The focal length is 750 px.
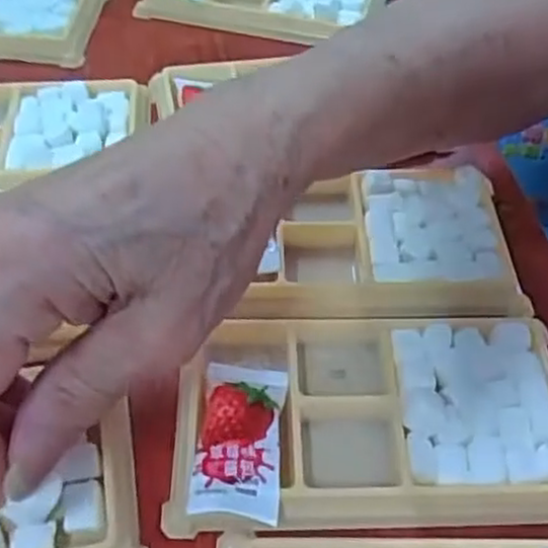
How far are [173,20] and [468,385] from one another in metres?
0.281

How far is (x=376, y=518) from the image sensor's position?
23.6 cm

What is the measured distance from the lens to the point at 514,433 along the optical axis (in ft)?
0.811

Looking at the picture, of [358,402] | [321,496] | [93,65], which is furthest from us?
[93,65]

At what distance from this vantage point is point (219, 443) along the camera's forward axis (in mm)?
240

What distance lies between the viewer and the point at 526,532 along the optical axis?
0.237 m

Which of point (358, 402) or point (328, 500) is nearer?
point (328, 500)

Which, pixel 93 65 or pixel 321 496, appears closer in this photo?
pixel 321 496

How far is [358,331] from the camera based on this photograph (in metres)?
0.279

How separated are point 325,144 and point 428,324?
0.090m

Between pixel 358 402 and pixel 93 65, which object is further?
pixel 93 65

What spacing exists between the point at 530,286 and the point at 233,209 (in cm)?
15.5

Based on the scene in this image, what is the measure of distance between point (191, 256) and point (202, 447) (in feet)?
0.244

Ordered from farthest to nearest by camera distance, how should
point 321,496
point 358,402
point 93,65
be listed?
1. point 93,65
2. point 358,402
3. point 321,496

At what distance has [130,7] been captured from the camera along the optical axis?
1.448 feet

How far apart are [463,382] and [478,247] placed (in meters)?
0.066

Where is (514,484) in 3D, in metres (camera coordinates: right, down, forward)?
(0.075, 0.065, 0.235)

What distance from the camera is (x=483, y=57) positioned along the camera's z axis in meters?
0.256

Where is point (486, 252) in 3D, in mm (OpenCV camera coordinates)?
(86, -9, 301)

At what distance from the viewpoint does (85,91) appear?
36.5cm

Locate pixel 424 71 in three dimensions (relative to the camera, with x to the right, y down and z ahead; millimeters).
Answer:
(50, -67, 246)

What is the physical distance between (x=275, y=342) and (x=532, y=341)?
0.308 feet

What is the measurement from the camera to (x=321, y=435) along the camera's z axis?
25.7 cm
